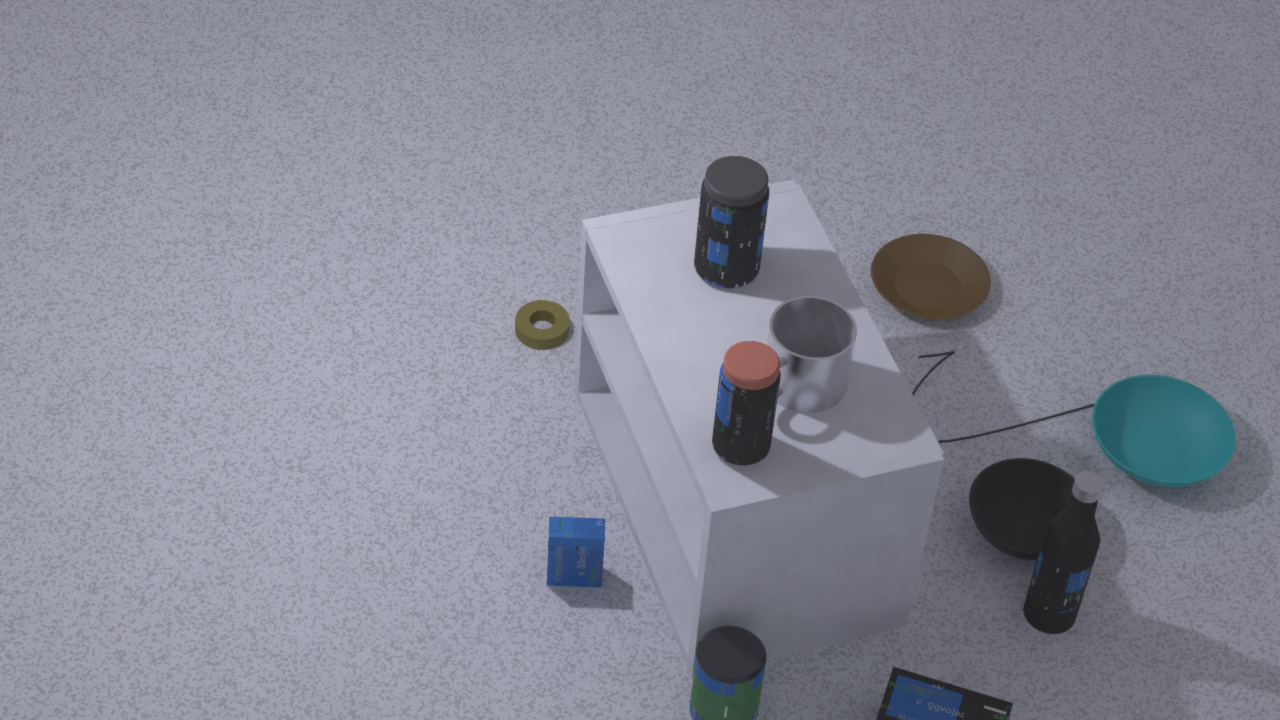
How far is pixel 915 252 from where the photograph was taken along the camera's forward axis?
2996 mm

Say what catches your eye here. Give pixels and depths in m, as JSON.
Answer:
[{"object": "can", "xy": [727, 675], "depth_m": 2.414}, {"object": "plate", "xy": [930, 276], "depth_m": 2.977}]

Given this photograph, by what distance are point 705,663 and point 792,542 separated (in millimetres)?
155

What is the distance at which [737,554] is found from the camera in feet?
7.866

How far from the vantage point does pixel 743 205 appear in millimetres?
2449

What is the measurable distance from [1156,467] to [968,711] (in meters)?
0.486

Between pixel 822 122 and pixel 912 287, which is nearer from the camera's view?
pixel 912 287

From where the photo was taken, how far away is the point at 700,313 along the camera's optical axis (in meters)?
2.516

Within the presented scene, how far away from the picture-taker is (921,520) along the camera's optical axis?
2.461 meters

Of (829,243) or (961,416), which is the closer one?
(829,243)

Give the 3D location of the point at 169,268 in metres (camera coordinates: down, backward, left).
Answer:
(-0.115, -2.922, 0.590)

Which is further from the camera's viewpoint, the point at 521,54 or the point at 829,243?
the point at 521,54

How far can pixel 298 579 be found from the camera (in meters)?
2.605

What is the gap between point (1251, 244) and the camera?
3055 millimetres

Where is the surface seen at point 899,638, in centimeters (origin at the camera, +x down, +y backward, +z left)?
(31.0, -259.3, -28.9)

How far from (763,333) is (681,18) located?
931 millimetres

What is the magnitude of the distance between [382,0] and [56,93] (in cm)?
47.7

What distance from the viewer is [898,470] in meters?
2.381
